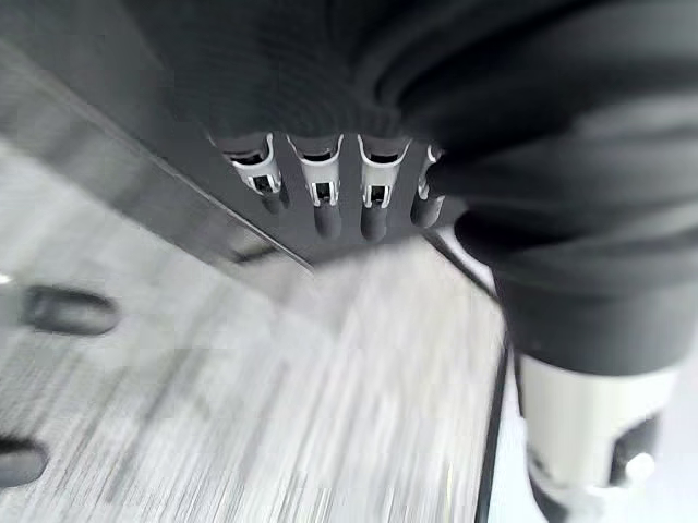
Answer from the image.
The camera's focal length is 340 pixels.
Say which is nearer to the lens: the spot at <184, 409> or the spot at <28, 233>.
The spot at <28, 233> is closest.
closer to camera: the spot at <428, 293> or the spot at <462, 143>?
The spot at <462, 143> sits closer.
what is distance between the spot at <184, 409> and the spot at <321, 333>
Roughly 32.2 centimetres in a straight line.
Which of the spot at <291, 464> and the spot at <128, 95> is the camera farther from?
The spot at <291, 464> is the farther one.
